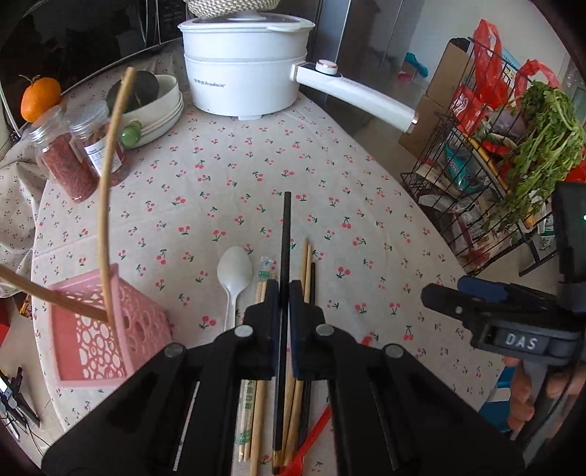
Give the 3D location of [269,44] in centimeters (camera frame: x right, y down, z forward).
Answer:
(-1.9, -26.0, 23.5)

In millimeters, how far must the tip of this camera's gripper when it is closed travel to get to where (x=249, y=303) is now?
91

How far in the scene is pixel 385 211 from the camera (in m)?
0.29

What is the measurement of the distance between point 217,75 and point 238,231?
240 mm

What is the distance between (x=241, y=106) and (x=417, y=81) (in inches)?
94.00

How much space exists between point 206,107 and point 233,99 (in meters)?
0.06

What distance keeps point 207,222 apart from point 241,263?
0.07 meters

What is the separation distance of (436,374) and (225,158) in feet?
1.28

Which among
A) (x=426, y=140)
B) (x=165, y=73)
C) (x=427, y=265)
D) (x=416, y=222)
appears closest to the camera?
(x=427, y=265)

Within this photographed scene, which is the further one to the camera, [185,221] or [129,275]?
[185,221]

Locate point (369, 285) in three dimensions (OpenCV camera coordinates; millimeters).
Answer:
(95, 61, 229)

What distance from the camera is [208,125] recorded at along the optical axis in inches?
13.43

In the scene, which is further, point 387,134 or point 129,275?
point 387,134

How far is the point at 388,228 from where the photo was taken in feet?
0.89

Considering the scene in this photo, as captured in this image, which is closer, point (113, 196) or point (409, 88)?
point (113, 196)

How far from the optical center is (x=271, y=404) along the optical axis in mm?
158

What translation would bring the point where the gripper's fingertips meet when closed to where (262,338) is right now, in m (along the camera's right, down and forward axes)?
(-0.007, 0.005, -0.054)

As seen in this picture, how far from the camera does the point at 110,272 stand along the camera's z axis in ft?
0.35

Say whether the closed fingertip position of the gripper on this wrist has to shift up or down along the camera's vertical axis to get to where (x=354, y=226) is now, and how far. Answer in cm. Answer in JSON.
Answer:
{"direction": "up", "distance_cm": 4.0}

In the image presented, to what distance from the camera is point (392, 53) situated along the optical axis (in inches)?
24.27

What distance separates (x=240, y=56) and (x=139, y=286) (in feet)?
1.06

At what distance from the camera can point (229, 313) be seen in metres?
0.20

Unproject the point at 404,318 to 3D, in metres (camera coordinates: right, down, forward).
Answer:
(0.134, 0.098, 0.209)

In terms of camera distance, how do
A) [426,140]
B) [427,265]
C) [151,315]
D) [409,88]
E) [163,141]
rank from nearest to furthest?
1. [151,315]
2. [427,265]
3. [163,141]
4. [426,140]
5. [409,88]

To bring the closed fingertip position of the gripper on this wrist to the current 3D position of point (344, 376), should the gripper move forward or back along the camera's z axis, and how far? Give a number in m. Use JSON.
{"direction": "back", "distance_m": 0.076}

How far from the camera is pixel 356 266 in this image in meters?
0.24

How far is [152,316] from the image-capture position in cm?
15.4
